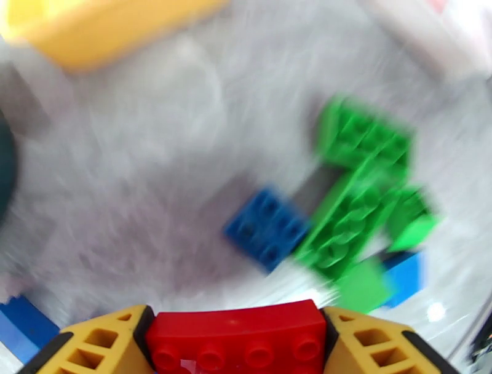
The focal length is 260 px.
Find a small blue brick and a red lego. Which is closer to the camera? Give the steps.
Small blue brick: pixel (267, 229), depth ≈ 12.2 cm
Red lego: pixel (275, 339), depth ≈ 7.3 cm
Compare the depths: 7.3 < 12.2
Answer: red lego
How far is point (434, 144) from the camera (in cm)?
16.6
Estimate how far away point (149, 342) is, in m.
0.07
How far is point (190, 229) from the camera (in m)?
0.14
